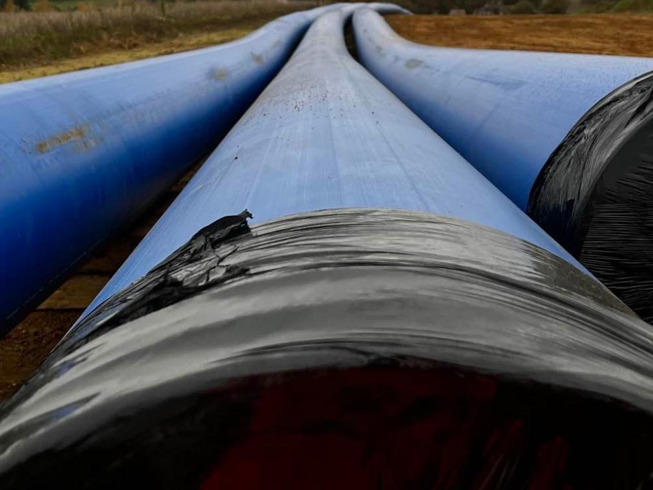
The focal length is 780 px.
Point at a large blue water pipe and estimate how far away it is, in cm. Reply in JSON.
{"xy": [327, 159], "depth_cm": 126.9}
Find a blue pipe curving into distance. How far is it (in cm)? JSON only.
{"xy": [372, 402], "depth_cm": 61.0}
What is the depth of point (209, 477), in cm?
60.7
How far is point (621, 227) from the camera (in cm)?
122.7
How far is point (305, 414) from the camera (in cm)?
60.7
